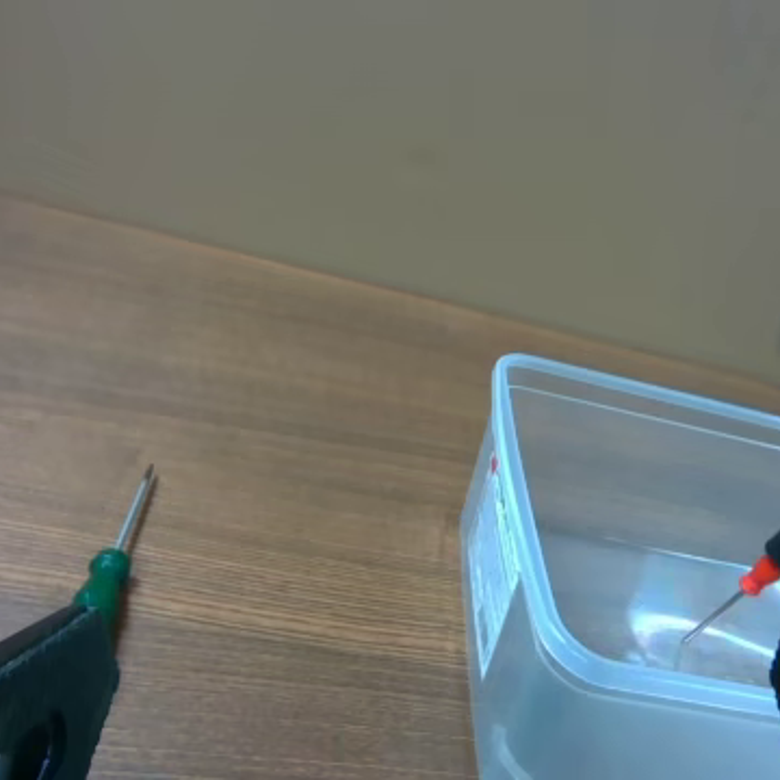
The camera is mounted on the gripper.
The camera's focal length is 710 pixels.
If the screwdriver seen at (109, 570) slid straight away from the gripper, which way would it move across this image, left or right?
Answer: left
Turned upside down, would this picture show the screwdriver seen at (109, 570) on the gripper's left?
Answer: no
